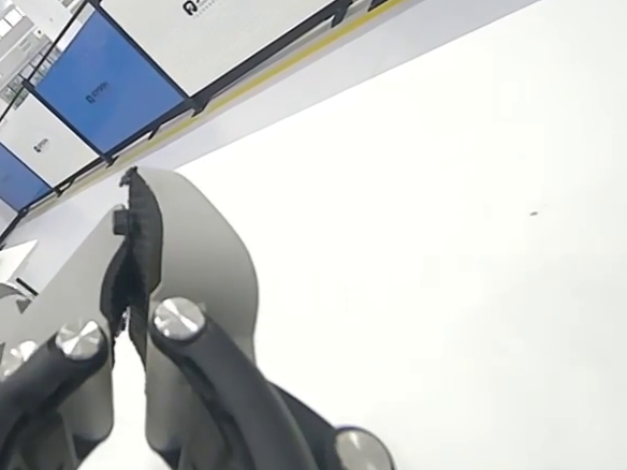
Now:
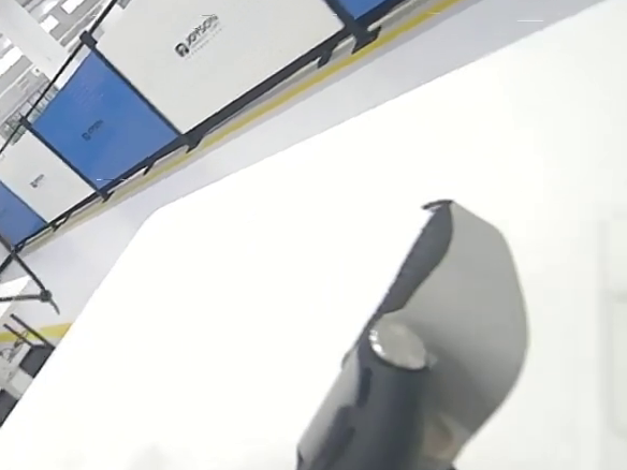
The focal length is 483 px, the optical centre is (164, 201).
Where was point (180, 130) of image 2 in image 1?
[187, 92]
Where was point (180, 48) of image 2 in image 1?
[188, 7]
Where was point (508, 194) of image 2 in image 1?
[581, 151]
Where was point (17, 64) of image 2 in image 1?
[19, 26]
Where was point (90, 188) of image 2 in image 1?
[94, 152]
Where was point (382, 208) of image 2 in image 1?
[423, 169]
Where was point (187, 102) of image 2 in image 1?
[194, 63]
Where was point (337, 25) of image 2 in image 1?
out of view
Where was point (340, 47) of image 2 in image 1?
[356, 5]
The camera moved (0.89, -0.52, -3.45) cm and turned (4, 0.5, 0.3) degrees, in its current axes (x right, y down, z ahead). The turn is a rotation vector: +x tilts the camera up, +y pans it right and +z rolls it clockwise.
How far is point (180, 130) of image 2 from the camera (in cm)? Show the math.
Match in image 1: (187, 92)
Lens distortion: small
Without the rotation = (187, 92) rotated by (-4, -0.5, -0.3) degrees = (182, 127)
Disparity in y = 127 - 130 = -3 px, too small to triangulate
Depth: about 320.1 cm
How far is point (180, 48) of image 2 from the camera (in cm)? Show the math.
Match in image 1: (188, 7)
Lens distortion: small
Without the rotation = (188, 7) rotated by (-4, -0.5, -0.3) degrees = (182, 45)
Disparity in y = 45 - 48 = -3 px, too small to triangulate
Depth: about 275.4 cm
